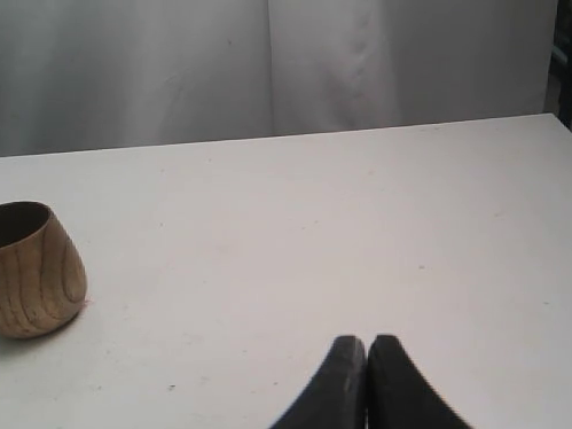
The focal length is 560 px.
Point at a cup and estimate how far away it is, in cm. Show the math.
Position in the image: (32, 288)
Edge pixels: (39, 203), (39, 336)
Size in pixels = 336 - 203 = 133 px
Actual size: about 9.1 cm
Depth = focal length * actual size / size in pixels = 560 * 9.1 / 133 = 38.3 cm
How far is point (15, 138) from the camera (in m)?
0.861
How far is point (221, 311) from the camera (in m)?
0.412
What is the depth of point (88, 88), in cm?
84.3
